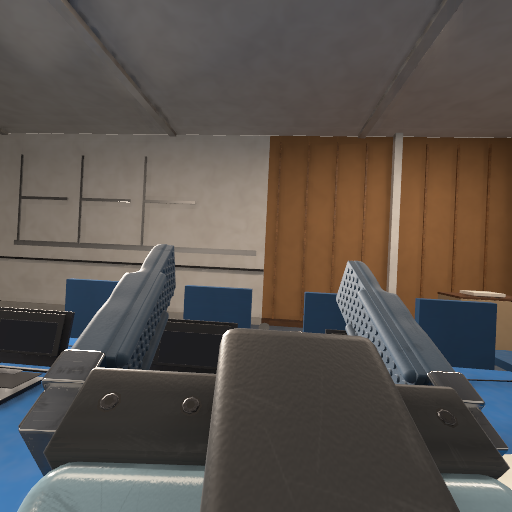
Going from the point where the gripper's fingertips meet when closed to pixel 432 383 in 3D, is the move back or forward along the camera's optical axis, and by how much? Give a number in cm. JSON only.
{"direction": "back", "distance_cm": 7.1}

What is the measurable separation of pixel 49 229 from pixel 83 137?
6.179 feet

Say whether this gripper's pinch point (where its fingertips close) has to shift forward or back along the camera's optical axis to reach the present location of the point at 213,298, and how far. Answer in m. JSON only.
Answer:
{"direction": "forward", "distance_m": 1.793}

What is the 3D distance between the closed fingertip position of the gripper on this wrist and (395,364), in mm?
80

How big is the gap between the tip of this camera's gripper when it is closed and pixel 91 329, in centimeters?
8.9

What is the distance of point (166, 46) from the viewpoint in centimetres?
292.8

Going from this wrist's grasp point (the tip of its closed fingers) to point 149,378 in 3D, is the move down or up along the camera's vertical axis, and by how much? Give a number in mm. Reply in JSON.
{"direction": "down", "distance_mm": 20}

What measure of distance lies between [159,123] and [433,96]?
13.044ft

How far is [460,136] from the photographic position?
15.204ft

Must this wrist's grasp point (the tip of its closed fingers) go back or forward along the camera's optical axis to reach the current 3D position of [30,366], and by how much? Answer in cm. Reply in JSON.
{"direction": "forward", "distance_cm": 89.5}

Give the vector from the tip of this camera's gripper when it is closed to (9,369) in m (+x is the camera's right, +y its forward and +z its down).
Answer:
(-0.864, 0.810, 0.387)

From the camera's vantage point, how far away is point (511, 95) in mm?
3479

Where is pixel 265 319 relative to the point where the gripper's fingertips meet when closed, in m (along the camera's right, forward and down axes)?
(0.166, 4.756, 1.117)

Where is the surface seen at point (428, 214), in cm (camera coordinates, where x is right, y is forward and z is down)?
(295.6, 474.3, -71.1)

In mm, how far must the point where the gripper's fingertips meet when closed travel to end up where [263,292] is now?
4859

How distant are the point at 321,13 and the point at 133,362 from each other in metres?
3.27

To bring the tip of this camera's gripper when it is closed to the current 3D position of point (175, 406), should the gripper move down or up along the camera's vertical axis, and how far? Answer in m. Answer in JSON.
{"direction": "down", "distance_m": 0.023}

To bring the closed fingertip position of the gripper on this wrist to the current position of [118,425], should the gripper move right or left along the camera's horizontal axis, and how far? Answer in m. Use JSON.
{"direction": "left", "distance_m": 0.031}

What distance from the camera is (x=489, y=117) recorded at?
400.9cm

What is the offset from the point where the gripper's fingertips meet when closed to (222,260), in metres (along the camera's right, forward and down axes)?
(-0.612, 4.883, 0.072)
